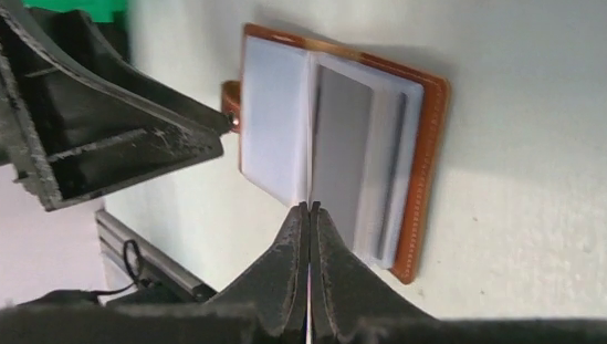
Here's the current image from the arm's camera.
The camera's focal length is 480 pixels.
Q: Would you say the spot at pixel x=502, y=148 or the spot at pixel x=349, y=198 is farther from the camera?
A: the spot at pixel x=349, y=198
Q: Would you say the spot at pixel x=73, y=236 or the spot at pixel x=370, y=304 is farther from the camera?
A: the spot at pixel x=73, y=236
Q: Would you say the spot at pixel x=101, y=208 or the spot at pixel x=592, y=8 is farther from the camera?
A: the spot at pixel x=101, y=208
